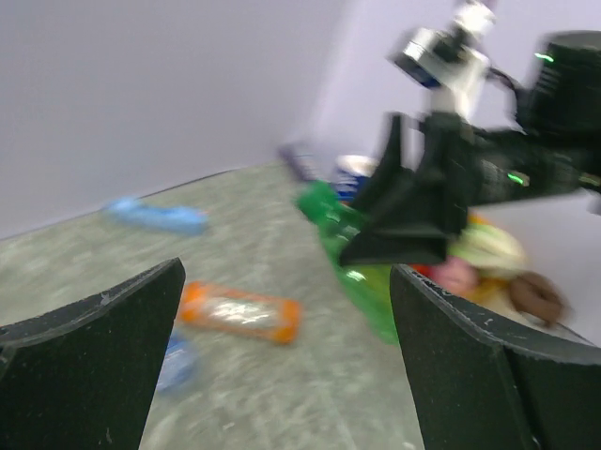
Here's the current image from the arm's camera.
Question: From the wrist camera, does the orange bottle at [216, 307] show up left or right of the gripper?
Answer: left

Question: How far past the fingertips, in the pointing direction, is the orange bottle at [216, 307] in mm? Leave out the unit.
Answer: 160

